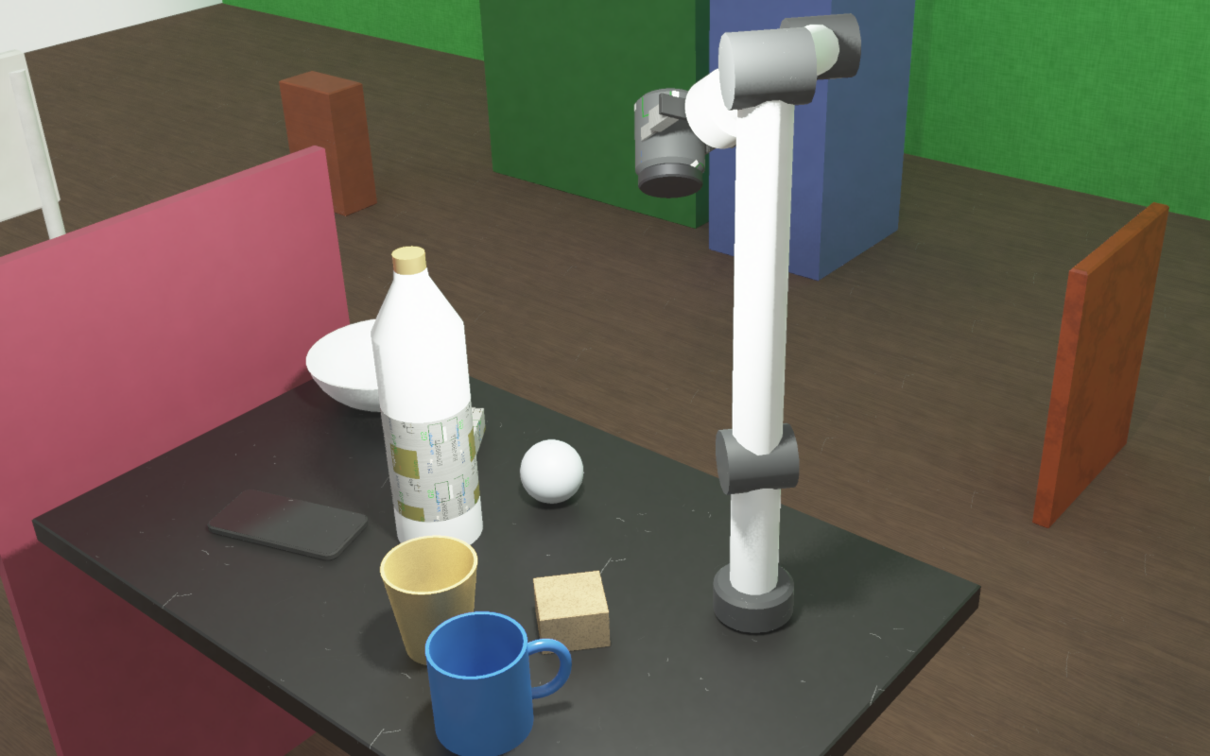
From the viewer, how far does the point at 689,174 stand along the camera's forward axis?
55.14 inches

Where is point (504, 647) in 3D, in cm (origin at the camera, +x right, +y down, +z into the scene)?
(-8.6, 23.0, 114.6)

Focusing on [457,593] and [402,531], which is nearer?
[457,593]

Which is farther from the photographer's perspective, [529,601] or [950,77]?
[950,77]

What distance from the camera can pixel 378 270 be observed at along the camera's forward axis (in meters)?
3.467

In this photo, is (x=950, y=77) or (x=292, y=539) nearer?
(x=292, y=539)

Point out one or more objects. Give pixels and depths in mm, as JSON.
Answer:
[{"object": "cup", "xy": [428, 574], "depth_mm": 1235}, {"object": "mug", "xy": [491, 698], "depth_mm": 1077}]

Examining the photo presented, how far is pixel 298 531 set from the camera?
1381 millimetres

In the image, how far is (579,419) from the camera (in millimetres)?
2783

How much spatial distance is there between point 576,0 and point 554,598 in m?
2.651

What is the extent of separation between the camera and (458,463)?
4.310 ft

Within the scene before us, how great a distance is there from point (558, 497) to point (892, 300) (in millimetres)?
1987

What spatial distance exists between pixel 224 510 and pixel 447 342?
351 millimetres

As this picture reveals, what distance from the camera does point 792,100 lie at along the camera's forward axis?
1.000 meters

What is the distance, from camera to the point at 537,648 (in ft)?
3.653

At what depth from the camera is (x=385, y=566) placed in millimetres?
1192

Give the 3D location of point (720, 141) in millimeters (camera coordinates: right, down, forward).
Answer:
(115, -236, 1341)

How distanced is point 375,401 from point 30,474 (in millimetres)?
393
